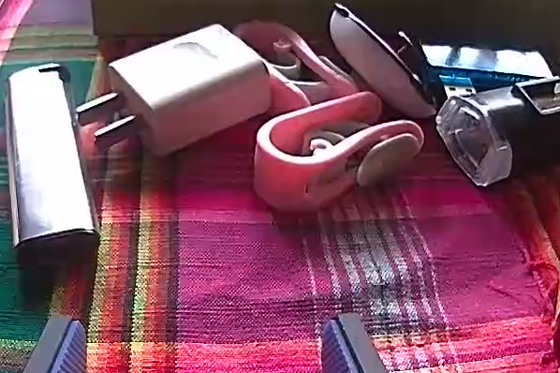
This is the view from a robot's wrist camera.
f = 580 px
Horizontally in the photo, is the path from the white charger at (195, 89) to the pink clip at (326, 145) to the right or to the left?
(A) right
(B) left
A
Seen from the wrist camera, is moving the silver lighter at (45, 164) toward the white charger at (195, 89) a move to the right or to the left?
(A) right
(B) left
A
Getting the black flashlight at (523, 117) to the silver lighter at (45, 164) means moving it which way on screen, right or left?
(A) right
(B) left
B
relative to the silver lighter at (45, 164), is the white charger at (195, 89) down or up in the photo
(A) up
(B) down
A
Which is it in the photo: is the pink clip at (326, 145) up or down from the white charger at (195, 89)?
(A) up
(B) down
B
